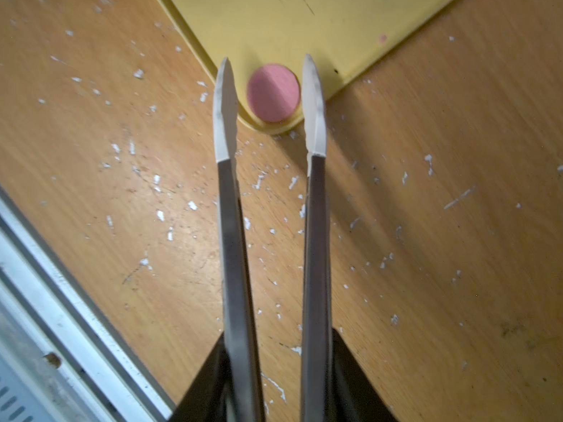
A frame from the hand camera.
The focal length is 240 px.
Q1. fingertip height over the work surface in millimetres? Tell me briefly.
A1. The fingertips are 114 millimetres off the work surface.

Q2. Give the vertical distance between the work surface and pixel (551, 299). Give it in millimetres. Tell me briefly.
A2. Measured up from the work surface, pixel (551, 299) is at 0 millimetres.

